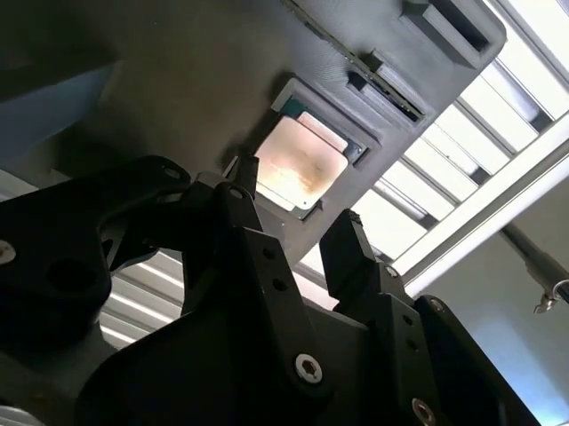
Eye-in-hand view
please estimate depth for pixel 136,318 267mm.
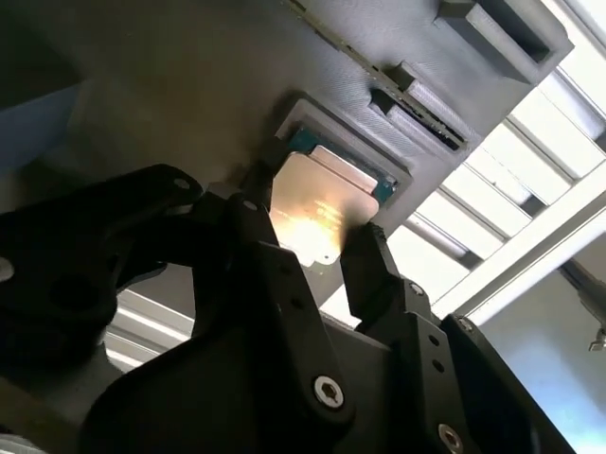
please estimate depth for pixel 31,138 125mm.
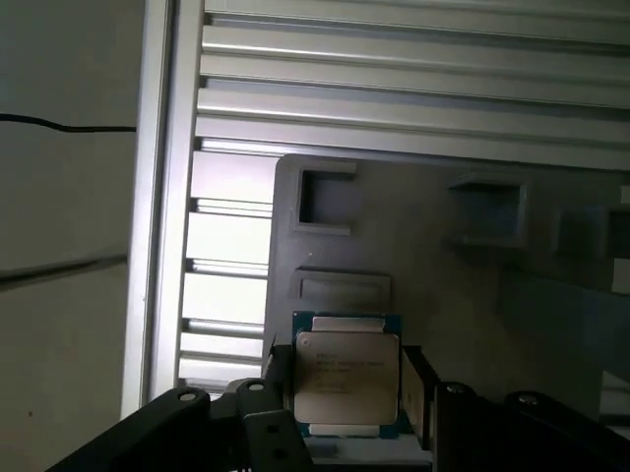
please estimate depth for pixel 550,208 243mm.
